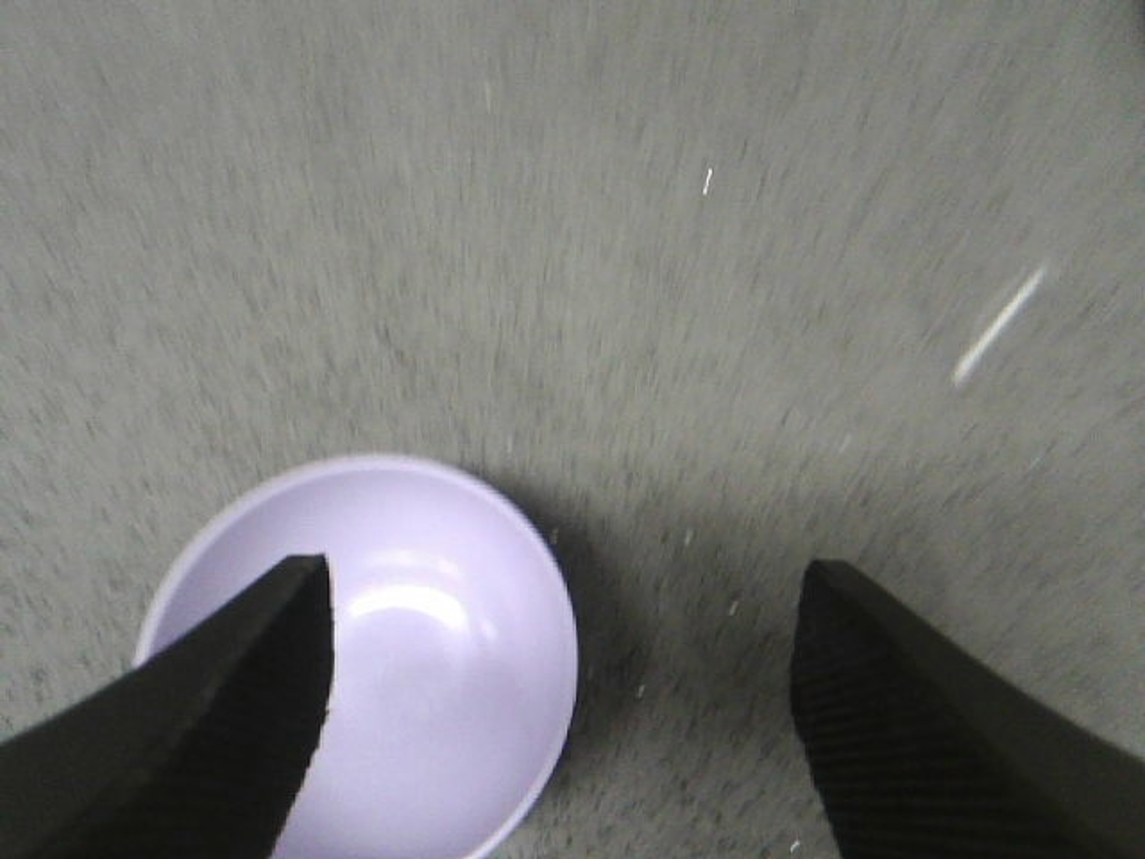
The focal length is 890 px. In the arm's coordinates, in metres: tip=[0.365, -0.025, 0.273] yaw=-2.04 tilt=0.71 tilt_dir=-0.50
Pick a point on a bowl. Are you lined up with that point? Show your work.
Bowl: at (455, 630)
Where the gripper would land, going straight down: (542, 678)
Error right in the image: about -0.030 m
Error up in the image: about 0.017 m
Image right, in the arm's axes = (cos(yaw), sin(yaw)) = (cos(-2.04), sin(-2.04)) = (-0.452, -0.892)
Image up, in the arm's axes = (-sin(yaw), cos(yaw)) = (0.892, -0.452)
Move = error right * image right + error up * image up = -0.030 * (-0.452, -0.892) + 0.017 * (0.892, -0.452) = (0.029, 0.019) m
Target = tip + move = (0.365, -0.025) + (0.029, 0.019) = (0.394, -0.006) m
Length of the move = sqrt(0.029^2 + 0.019^2) = 0.035 m
Lined up (within 0.02 m)? 0.035 >= 0.02, so no
